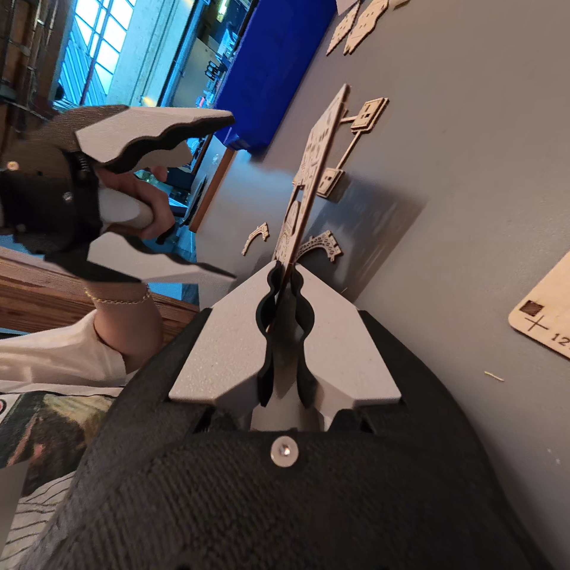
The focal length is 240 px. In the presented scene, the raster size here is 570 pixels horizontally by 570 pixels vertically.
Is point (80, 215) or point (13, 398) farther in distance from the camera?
point (13, 398)

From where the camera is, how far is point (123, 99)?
4952 millimetres

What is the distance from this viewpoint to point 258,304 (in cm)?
9.6

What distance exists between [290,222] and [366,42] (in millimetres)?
257

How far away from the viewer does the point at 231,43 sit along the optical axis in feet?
15.643

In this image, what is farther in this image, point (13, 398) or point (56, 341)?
point (56, 341)

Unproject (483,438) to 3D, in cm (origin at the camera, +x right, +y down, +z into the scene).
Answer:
(6.5, 5.0, 7.8)

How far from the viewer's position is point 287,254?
0.135 m

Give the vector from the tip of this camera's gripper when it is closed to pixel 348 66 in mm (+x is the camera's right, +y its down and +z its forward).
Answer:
(72, -231, 117)

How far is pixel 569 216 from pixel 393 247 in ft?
0.210

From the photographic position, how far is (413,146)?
0.486 feet

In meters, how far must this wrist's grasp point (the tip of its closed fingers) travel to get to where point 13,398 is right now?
0.340

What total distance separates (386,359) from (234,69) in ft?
1.514

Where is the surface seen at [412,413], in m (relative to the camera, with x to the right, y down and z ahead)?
(0.032, 0.032, 0.060)

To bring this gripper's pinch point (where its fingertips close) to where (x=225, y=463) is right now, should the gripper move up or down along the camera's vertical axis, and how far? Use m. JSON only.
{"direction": "down", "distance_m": 0.050}

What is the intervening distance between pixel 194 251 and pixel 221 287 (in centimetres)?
483.3

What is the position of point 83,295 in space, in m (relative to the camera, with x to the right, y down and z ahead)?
(-0.639, 0.033, 0.758)

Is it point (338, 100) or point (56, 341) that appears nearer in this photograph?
point (338, 100)

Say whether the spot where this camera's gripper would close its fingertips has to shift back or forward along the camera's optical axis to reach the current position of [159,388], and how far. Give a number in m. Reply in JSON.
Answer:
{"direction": "back", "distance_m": 0.087}

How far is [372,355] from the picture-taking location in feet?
0.247

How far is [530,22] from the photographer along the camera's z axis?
0.115 meters

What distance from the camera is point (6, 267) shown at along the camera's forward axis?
690mm

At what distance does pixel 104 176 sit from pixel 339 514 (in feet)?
0.786

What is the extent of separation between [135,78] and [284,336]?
695.0 cm

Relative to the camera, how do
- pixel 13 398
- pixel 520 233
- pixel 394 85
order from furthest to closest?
pixel 13 398
pixel 394 85
pixel 520 233

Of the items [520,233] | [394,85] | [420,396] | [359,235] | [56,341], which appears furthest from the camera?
[56,341]

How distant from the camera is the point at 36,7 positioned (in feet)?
10.236
